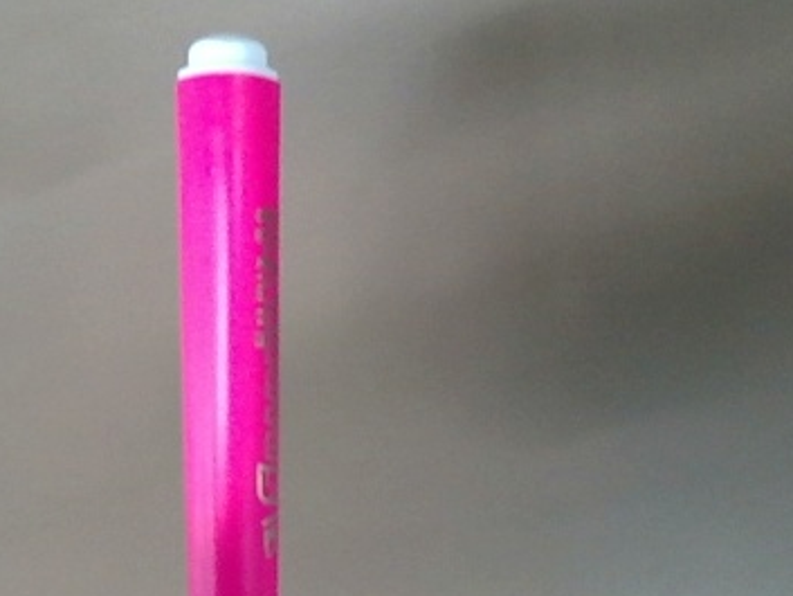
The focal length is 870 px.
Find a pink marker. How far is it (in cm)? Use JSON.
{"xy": [228, 88], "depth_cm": 11.8}
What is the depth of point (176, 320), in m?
0.306
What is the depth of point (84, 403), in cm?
33.6
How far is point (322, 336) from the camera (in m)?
0.295
